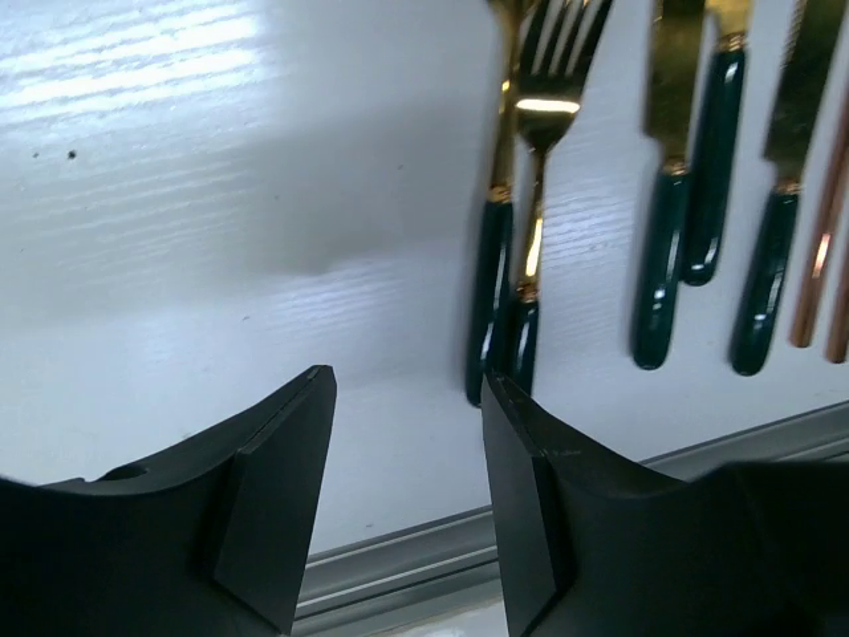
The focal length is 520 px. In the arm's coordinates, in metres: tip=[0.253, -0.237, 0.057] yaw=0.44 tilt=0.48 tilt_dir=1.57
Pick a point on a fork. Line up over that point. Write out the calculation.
Fork: pixel (552, 82)
Where the gripper would land: (382, 315)
Error right in the image ≈ 0.054 m
Error up in the image ≈ 0.077 m
Image right, in the arm's axes = (cos(yaw), sin(yaw)) = (cos(0.44), sin(0.44)) = (0.905, 0.426)
Image up, in the arm's axes = (-sin(yaw), cos(yaw)) = (-0.426, 0.905)
Move = error right * image right + error up * image up = 0.054 * (0.905, 0.426) + 0.077 * (-0.426, 0.905) = (0.016, 0.093) m
Target = tip + move = (0.253, -0.237) + (0.016, 0.093) = (0.269, -0.144) m
Length of the move = sqrt(0.016^2 + 0.093^2) = 0.094 m
Lined up already (within 0.02 m)? 0.094 >= 0.02, so no
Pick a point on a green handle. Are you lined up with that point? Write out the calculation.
Green handle: pixel (762, 297)
Where the gripper would land: (382, 315)
Error right in the image ≈ 0.155 m
Error up in the image ≈ -0.002 m
Image right, in the arm's axes = (cos(yaw), sin(yaw)) = (cos(0.44), sin(0.44)) = (0.905, 0.426)
Image up, in the arm's axes = (-sin(yaw), cos(yaw)) = (-0.426, 0.905)
Move = error right * image right + error up * image up = 0.155 * (0.905, 0.426) + (-0.002) * (-0.426, 0.905) = (0.141, 0.064) m
Target = tip + move = (0.253, -0.237) + (0.141, 0.064) = (0.394, -0.173) m
Length of the move = sqrt(0.141^2 + 0.064^2) = 0.155 m
Lined up (within 0.02 m)? 0.155 >= 0.02, so no
